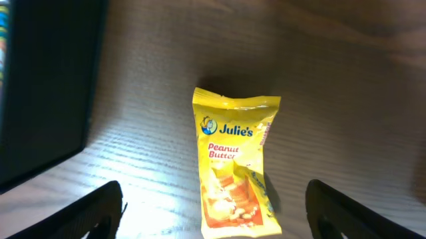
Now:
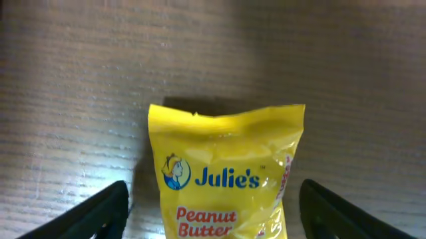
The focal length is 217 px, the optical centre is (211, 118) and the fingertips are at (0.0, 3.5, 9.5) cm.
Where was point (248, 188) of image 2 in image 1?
[246, 136]
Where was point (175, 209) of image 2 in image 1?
[207, 144]
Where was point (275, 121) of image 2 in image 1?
[264, 104]
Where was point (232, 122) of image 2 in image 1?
[241, 102]
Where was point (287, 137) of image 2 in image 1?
[269, 113]
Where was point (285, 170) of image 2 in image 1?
[266, 129]
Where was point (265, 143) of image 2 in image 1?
[258, 114]
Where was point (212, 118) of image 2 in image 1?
[230, 99]
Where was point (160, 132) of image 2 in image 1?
[200, 104]
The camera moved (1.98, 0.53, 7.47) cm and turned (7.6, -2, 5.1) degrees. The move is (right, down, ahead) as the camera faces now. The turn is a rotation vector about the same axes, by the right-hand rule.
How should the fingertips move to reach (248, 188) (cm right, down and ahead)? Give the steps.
In image 1: (246, 136)
Lens distortion: small
Corrected for the turn = (246, 136) rotated by (-7.6, 2, -5.1) degrees = (257, 162)
Disparity in y = 162 - 188 = -26 px
Pixels from centre = 162 - 118 = 44 px
Depth = (focal length * move down - pixels from centre * move ahead) / disparity = (217 * 0.53 - 44 * 7.47) / (-26) = (115.01 - 328.68) / (-26) = -213.67 / (-26) = 8.2 cm
Right of the camera = (x - centre x) * depth / focal length = (248 - 211) * 8.2 / 217 = 1.4 cm
Down from the camera = (y - centre y) * depth / focal length = (188 - 118) * 8.2 / 217 = 2.6 cm
Offset = (right, down, depth) - fingertips = (1.4, 2.6, 8.2) - (0.0, 3.5, 9.5) = (1.4, -0.9, -1.3) cm
Between the fingers? maybe
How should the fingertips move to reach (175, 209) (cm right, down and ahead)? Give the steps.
In image 1: (207, 144)
Lens distortion: small
Corrected for the turn = (207, 144) rotated by (-7.6, 2, -5.1) degrees = (218, 174)
Disparity in x = 218 - 175 = 43 px
Pixels from centre = 218 - 211 = 7 px
Depth = (focal length * move right - pixels from centre * move ahead) / disparity = (217 * 1.98 - 7 * 7.47) / 43 = (429.66 - 52.29) / 43 = 377.37 / 43 = 8.8 cm
Right of the camera = (x - centre x) * depth / focal length = (175 - 211) * 8.8 / 217 = -1.5 cm
Down from the camera = (y - centre y) * depth / focal length = (209 - 118) * 8.8 / 217 = 3.7 cm
Offset = (right, down, depth) - fingertips = (-1.5, 3.7, 8.8) - (0.0, 3.5, 9.5) = (-1.5, 0.2, -0.7) cm
Between the fingers? yes
